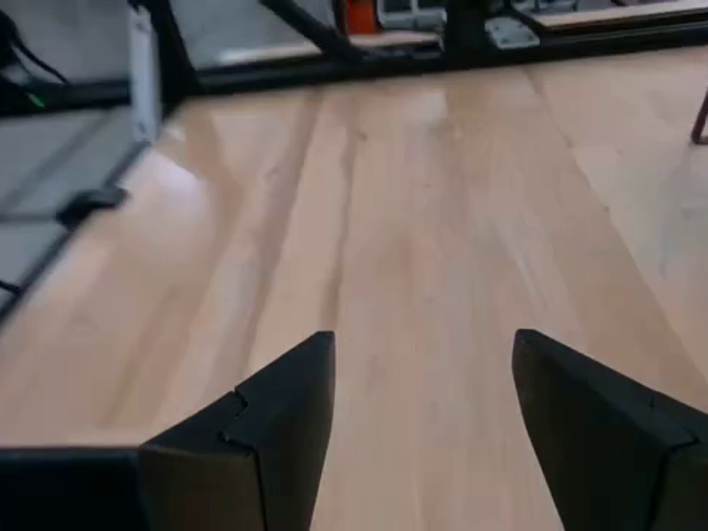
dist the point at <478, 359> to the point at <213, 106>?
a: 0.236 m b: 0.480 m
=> b
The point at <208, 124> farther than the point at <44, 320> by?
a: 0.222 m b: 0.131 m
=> a
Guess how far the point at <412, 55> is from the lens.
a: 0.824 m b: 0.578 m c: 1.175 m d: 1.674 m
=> b
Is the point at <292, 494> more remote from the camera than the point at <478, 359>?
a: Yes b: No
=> b
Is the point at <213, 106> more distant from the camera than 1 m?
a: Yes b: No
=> b
